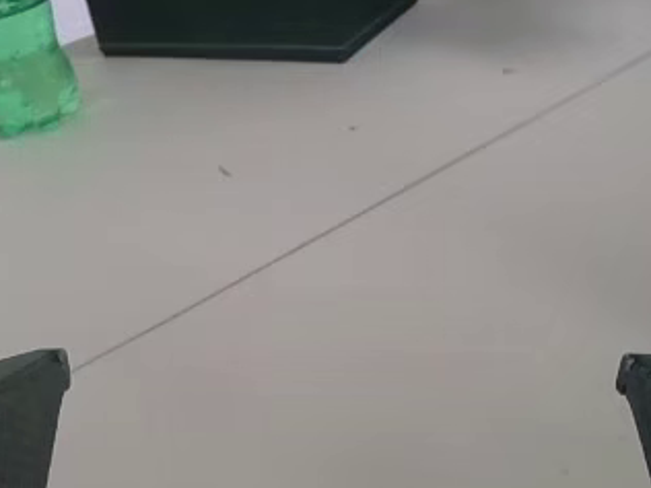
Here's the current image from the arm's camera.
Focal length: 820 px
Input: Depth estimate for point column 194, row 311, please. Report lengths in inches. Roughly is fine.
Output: Approximately 12 inches
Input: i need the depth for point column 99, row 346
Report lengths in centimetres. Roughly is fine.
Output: Approximately 30 centimetres
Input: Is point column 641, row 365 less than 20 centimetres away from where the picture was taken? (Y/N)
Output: Y
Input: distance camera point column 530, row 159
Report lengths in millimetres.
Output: Approximately 382 millimetres
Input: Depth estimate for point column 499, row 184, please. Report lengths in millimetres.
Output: Approximately 367 millimetres
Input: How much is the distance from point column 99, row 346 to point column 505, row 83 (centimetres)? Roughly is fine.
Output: Approximately 28 centimetres
